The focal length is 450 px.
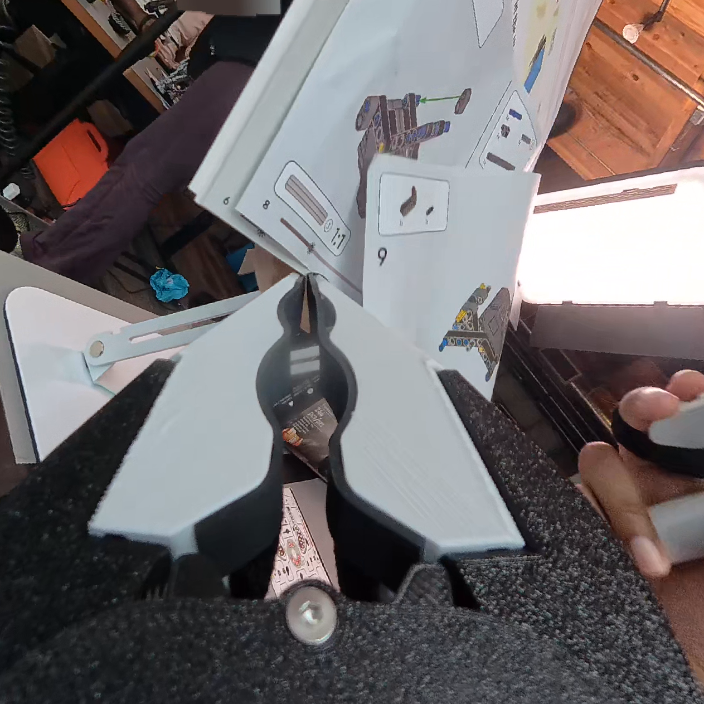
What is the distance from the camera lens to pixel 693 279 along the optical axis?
0.628m

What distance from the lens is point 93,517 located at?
6.4 centimetres

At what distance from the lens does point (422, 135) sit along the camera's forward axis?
6.52 inches

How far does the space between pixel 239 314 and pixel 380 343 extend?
0.036 m

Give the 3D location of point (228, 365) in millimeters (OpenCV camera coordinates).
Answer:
(-27, 2, 93)

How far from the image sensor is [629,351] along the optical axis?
709 mm

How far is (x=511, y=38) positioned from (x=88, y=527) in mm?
231

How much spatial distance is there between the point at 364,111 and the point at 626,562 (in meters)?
0.126

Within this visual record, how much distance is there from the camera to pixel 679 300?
2.191 ft

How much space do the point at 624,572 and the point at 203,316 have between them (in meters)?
0.221

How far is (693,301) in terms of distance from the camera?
25.84 inches

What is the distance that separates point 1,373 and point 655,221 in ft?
2.215

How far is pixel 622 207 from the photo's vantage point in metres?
0.579

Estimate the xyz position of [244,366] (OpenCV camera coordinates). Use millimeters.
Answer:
(-24, 3, 94)

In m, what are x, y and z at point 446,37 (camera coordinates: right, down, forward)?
(0.031, -0.107, 0.150)

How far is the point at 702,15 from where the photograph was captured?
2.852 meters

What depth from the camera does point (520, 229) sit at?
0.235m

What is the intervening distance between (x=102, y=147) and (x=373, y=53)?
6.651 feet
